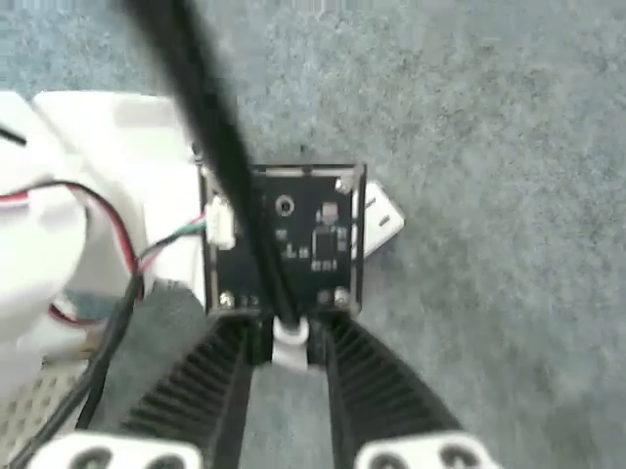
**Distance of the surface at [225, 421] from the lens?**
3.3 in

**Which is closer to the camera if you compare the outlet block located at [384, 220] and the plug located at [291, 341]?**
the plug

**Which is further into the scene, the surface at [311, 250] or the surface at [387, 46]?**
the surface at [387, 46]

